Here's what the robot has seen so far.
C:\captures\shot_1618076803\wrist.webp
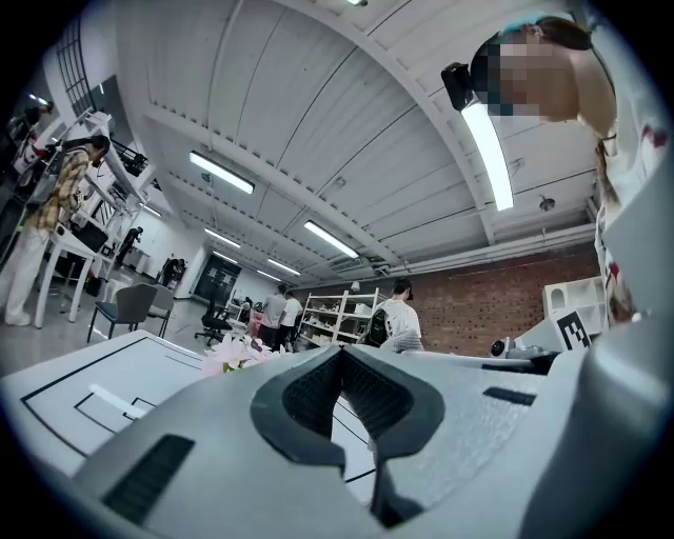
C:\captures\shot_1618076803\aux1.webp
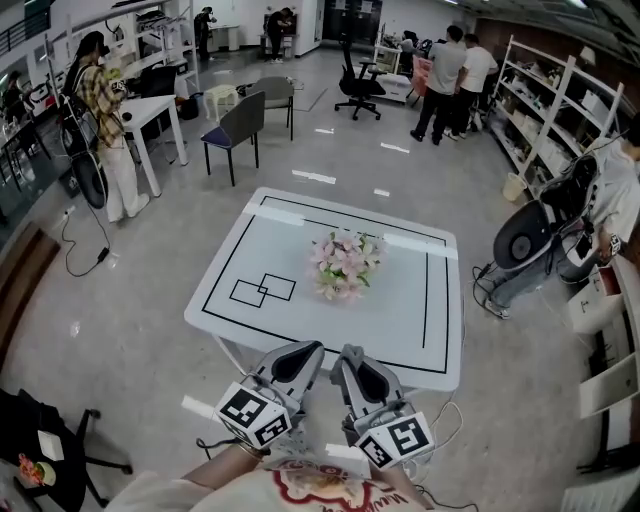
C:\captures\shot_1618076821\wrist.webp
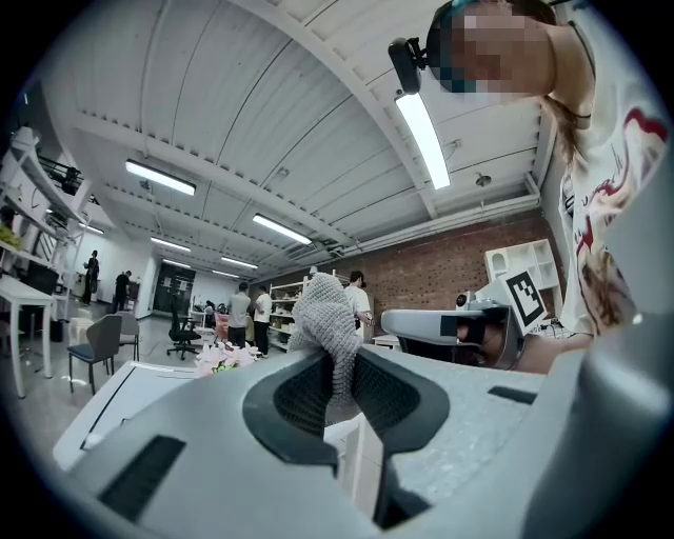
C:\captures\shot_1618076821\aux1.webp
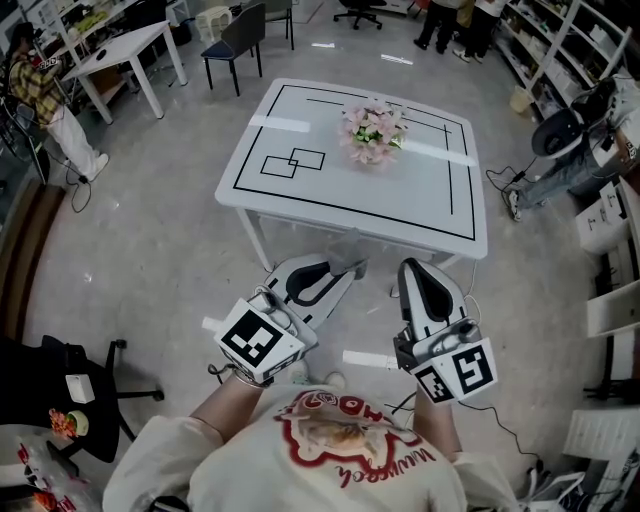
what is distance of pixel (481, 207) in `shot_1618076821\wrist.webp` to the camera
Its depth is about 1.95 m.
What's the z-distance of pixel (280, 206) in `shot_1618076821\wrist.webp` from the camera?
Close to 2.55 m.
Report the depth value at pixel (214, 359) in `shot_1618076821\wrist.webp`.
The camera is 0.32 m from pixel (214, 359) in `shot_1618076821\wrist.webp`.
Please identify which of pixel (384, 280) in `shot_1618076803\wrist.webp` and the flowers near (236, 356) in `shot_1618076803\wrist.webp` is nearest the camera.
The flowers near (236, 356) in `shot_1618076803\wrist.webp`, I think.
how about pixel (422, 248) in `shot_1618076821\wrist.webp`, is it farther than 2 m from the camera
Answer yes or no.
Yes
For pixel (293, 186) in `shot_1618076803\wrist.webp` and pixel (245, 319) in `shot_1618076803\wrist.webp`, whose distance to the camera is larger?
Pixel (245, 319) in `shot_1618076803\wrist.webp` is deeper.
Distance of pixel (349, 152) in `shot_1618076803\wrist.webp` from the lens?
Somewhere near 1.69 m.
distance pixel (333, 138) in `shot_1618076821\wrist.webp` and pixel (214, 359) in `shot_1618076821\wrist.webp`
About 2.15 m.
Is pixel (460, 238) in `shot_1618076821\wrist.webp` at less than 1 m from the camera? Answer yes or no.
No
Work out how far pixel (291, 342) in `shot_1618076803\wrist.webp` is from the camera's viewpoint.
Somewhere near 4.38 m.
